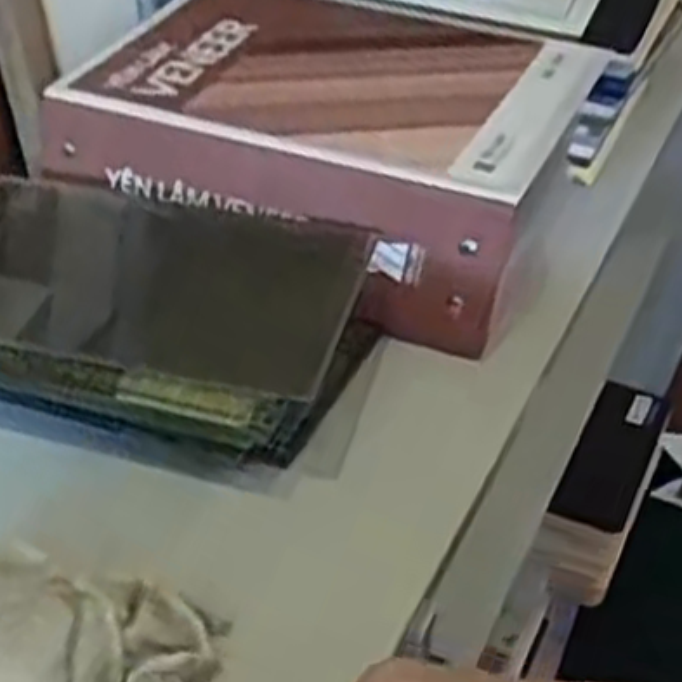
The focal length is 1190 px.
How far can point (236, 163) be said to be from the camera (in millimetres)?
546

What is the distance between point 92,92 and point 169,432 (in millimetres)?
197

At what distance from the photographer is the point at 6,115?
2.048 feet

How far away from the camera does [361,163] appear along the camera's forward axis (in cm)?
52.9

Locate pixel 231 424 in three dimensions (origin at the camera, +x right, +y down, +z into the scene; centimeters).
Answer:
(-4.0, 3.0, 42.8)

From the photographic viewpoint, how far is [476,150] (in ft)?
1.783

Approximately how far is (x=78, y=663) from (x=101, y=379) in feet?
0.402

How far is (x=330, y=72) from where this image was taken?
23.99 inches

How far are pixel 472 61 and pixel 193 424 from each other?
0.278 meters

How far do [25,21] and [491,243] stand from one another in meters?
0.263

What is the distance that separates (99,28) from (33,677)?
0.448 metres

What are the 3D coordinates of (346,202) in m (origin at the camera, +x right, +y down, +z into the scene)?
(0.001, -0.059, 0.537)

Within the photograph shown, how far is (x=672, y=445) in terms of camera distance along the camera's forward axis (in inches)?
65.96

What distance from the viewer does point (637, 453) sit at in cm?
145.7

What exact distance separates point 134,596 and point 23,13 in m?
0.338

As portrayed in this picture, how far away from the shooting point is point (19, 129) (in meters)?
0.632

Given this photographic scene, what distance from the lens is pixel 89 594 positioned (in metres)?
0.361

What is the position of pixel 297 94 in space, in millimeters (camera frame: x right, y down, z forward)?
(-22, -114, 582)
